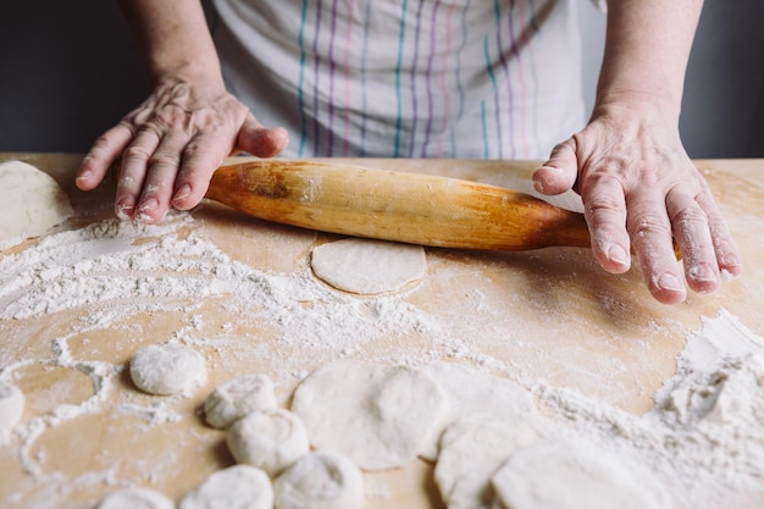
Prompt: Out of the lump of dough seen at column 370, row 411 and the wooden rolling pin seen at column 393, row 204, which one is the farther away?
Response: wooden rolling pin

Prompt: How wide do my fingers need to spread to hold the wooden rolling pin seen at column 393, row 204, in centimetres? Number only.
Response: 4.6

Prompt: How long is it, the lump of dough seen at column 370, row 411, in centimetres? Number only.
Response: 8.7

